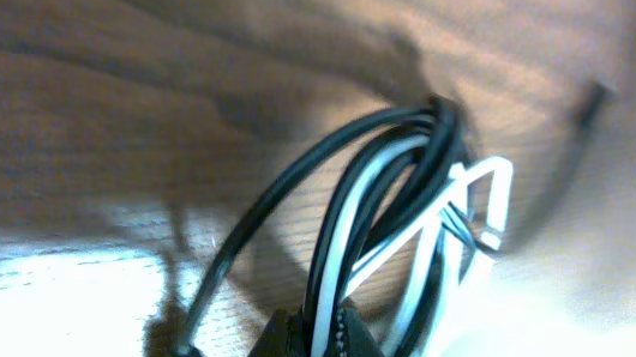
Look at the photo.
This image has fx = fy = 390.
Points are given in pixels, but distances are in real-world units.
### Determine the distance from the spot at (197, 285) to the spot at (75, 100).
That's roughly 6.0 cm.

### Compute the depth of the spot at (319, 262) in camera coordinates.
Looks like 9.0 cm.

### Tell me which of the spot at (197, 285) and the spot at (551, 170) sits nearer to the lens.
The spot at (197, 285), I think.

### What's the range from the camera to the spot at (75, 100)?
Looks like 8.5 cm.

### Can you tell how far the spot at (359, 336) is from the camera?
Somewhere near 7.5 cm.

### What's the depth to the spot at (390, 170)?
The spot at (390, 170) sits about 10.0 cm away.

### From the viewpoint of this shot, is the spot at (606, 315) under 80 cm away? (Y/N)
Y

